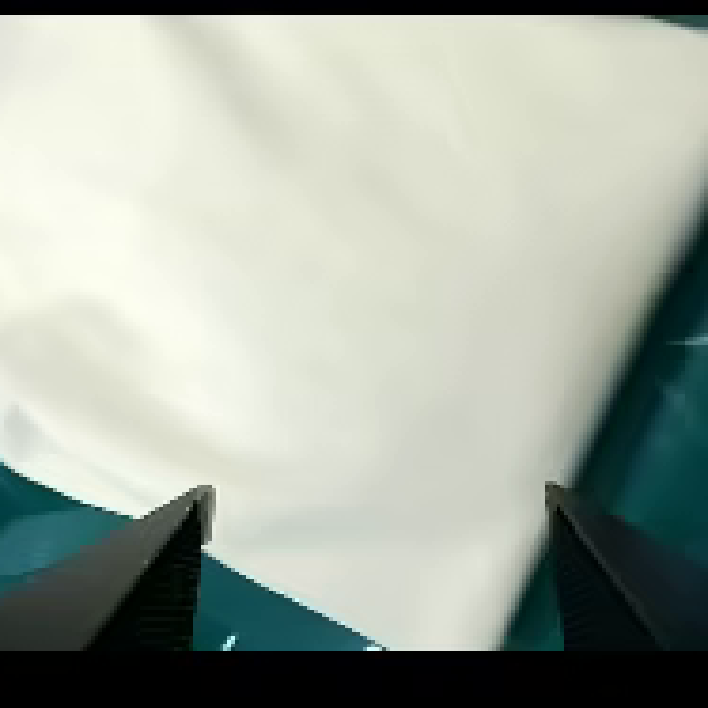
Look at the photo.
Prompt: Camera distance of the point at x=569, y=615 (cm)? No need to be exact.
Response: 15

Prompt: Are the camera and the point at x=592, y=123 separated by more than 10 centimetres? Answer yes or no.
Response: Yes

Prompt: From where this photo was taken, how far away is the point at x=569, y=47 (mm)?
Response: 222

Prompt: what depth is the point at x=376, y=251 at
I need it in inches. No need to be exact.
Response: 10

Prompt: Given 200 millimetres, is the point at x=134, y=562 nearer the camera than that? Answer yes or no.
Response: Yes

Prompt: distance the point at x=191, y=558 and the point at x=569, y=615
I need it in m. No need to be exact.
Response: 0.07

